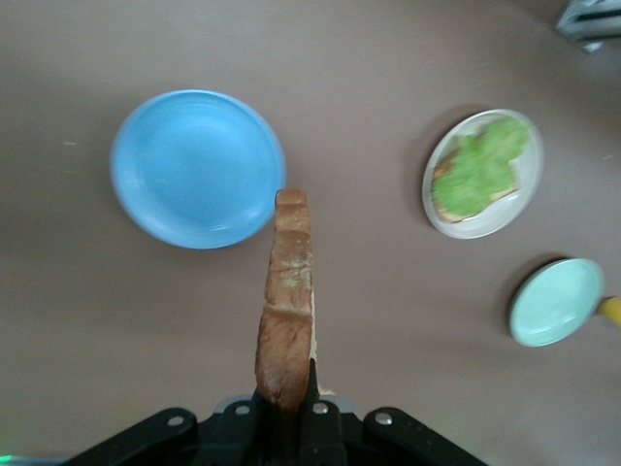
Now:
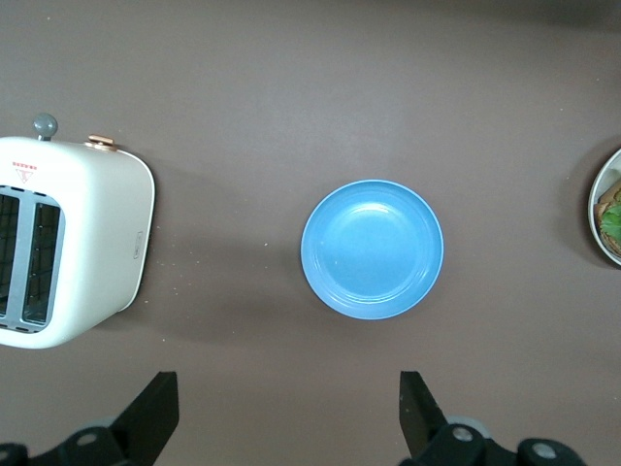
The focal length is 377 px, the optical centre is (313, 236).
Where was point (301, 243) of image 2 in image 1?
[114, 150]
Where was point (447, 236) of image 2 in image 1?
[290, 172]
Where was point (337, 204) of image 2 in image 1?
[166, 111]
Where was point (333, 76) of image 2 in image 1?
out of view
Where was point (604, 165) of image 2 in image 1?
[451, 131]
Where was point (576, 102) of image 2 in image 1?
[444, 59]
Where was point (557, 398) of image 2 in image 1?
[361, 332]
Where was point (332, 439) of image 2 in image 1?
[140, 359]
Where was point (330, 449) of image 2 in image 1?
[138, 368]
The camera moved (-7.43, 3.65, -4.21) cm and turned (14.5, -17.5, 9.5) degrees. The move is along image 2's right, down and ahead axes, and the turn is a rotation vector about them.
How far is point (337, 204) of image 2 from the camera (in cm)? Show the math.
Same point in image 1: (166, 111)
Lens distortion: small
With the camera's turn undone = (166, 111) rotated by (-14.5, 17.5, -9.5) degrees = (282, 230)
Shift in x = 282 − 337 = -55 px
Pixels from centre = 282 − 313 = -31 px
Depth = (focal length × move right − pixels from centre × move ahead) ÷ shift = (377 × (-7.43) − (-31) × (-4.21)) ÷ (-55) = (-2801.11 − 130.51) ÷ (-55) = -2931.62 ÷ (-55) = 53.3 cm
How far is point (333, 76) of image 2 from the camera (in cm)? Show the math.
Same point in image 1: out of view, so can't triangulate
Depth ≈ 51.5 cm
